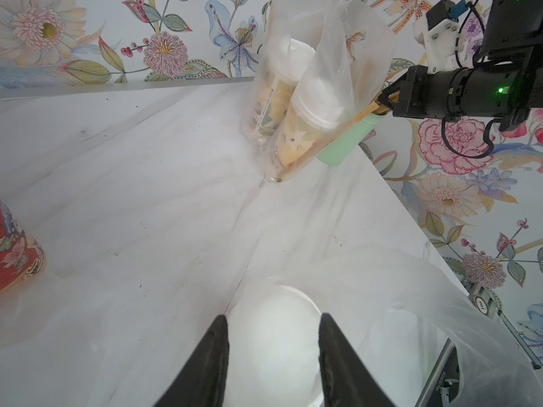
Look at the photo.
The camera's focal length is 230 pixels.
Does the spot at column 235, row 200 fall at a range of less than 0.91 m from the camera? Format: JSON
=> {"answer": true}
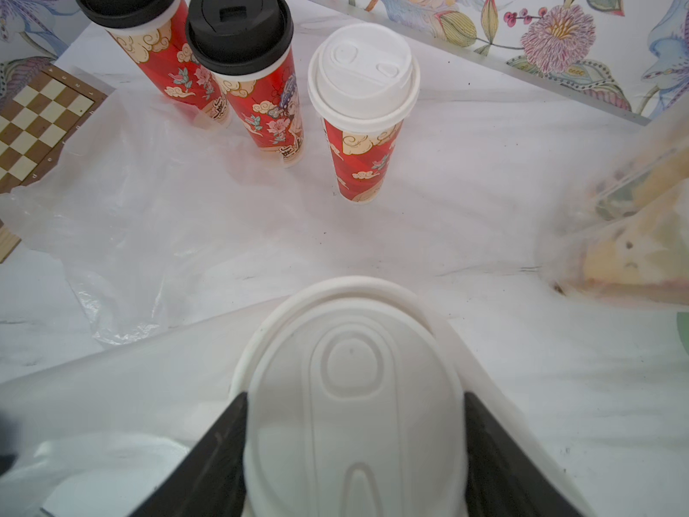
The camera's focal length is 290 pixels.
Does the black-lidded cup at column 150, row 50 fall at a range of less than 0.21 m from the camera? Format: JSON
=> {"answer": false}
